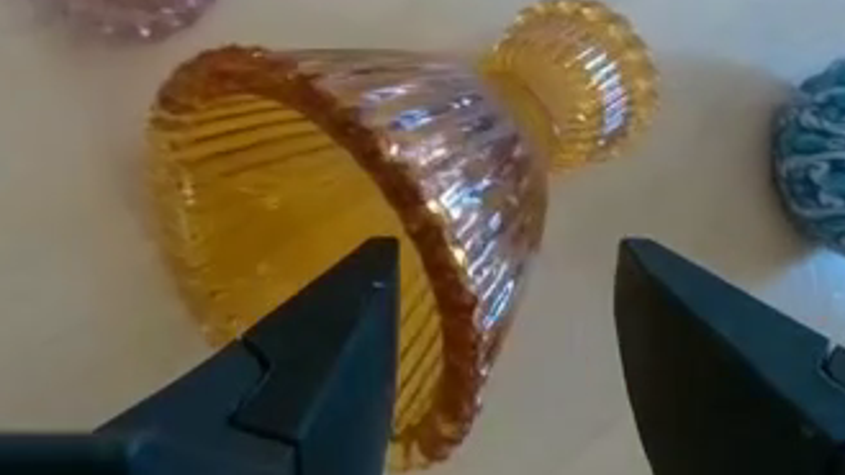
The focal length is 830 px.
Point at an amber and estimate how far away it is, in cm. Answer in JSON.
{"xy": [389, 155], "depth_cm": 10.5}
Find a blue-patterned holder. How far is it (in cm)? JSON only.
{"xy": [828, 160], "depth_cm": 23.0}
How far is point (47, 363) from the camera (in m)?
0.137
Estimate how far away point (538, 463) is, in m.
0.187
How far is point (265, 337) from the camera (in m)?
0.074
